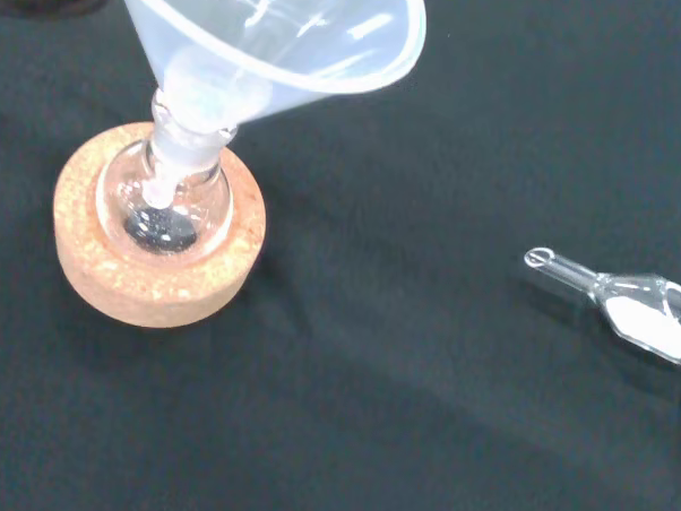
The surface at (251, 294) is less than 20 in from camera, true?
yes
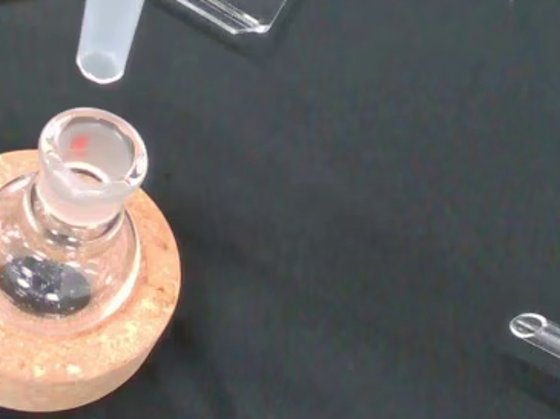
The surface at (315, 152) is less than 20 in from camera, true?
yes
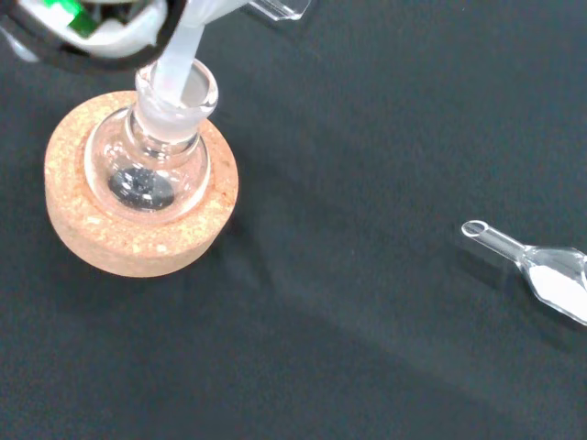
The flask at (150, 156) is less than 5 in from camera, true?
no
